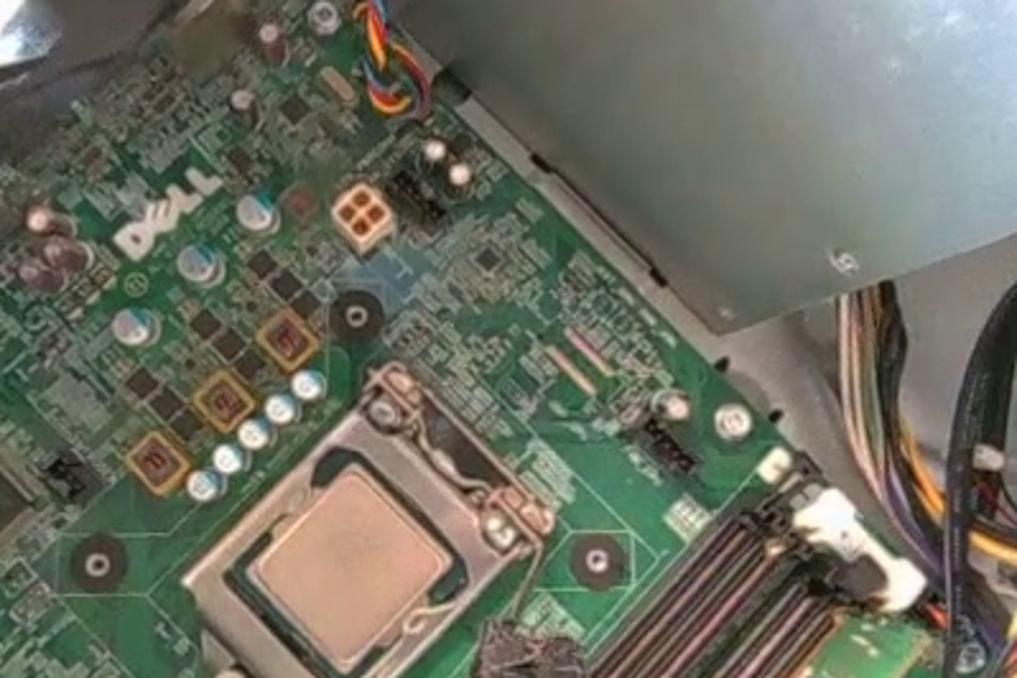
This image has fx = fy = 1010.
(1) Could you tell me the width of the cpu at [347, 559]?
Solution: 3.4 centimeters
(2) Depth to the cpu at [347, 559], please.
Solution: 21.3 centimeters
